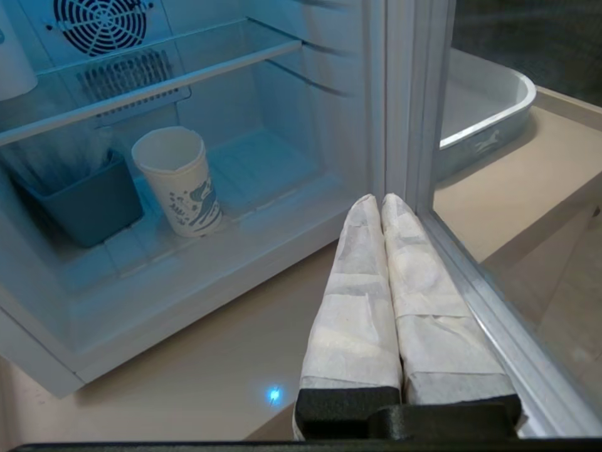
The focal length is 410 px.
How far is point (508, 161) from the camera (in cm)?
62.2
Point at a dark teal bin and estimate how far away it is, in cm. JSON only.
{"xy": [91, 203], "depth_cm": 42.0}
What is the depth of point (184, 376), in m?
0.386
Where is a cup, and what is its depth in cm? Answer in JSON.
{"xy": [178, 182], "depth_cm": 37.9}
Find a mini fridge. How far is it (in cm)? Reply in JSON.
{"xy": [130, 314], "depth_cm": 38.0}
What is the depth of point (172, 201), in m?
0.398
